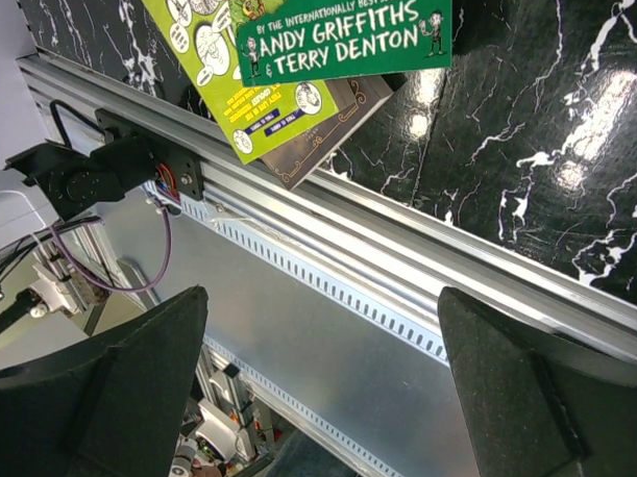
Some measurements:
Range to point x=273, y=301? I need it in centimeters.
approximately 57.7 centimeters

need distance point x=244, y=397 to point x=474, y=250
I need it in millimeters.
approximately 718 millimeters

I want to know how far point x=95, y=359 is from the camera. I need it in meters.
approximately 0.084 meters

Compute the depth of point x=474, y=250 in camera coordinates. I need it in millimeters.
approximately 331 millimeters

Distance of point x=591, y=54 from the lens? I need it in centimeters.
approximately 21.5 centimeters

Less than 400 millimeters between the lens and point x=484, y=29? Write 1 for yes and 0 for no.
1

